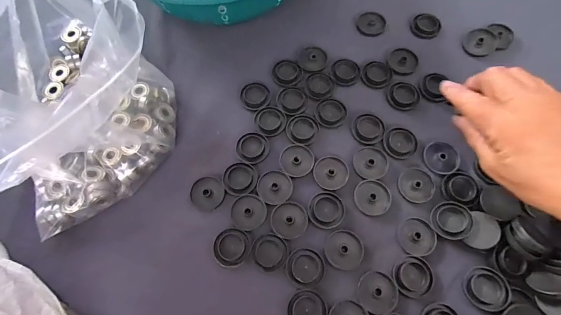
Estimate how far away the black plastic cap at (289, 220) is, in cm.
28.1
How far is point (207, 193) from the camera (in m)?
0.29
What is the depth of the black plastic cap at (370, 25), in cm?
35.9
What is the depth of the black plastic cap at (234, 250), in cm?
27.4
